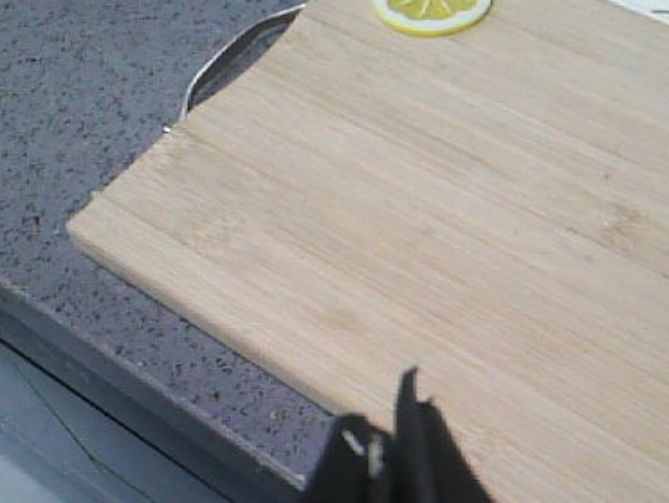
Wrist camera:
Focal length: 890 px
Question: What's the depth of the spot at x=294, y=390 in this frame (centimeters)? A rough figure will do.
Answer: around 33 centimeters

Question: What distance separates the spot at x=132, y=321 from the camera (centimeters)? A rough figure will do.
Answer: around 35 centimeters

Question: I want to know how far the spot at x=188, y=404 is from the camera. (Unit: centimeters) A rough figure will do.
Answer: around 33 centimeters

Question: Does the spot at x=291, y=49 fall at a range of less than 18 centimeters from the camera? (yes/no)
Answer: no

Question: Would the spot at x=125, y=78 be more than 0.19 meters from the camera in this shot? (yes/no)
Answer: yes

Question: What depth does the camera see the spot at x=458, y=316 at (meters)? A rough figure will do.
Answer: around 0.33 meters

